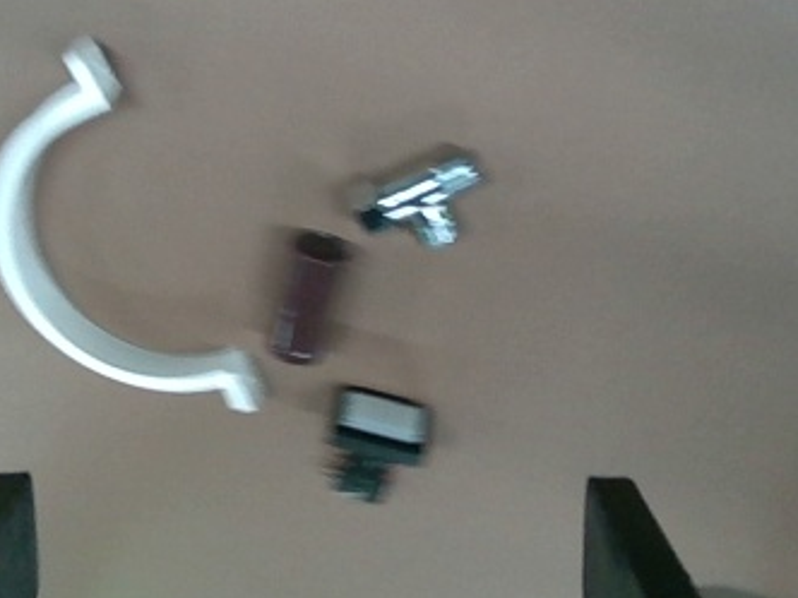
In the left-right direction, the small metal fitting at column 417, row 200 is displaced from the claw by 33 mm to the right.
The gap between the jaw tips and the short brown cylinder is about 284 mm.
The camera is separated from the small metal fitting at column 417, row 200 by 434 mm.
